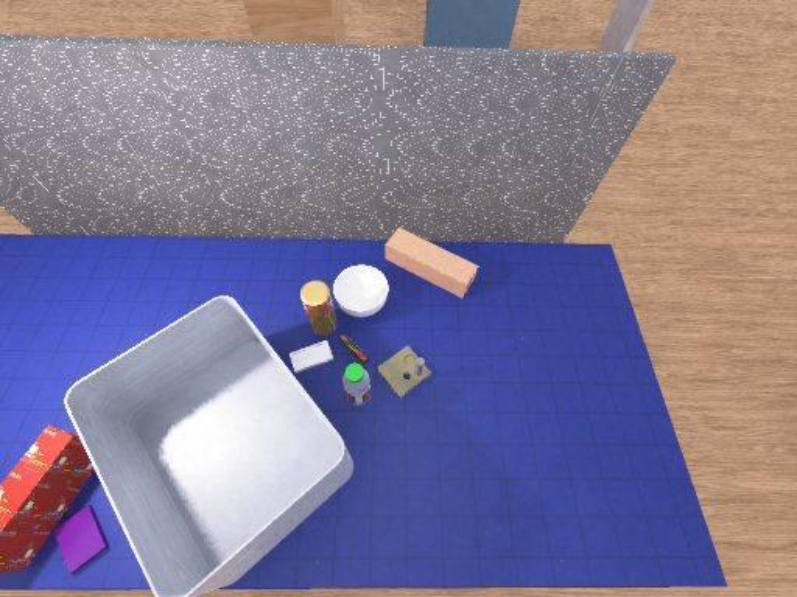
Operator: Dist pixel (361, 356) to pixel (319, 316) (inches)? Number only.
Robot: 4
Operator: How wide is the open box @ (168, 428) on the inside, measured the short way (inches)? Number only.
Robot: 10
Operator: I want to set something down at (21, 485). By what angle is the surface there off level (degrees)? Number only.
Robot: 0
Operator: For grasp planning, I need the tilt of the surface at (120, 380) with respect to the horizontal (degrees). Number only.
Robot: 90
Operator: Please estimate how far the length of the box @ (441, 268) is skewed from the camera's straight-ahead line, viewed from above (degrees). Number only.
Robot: 62
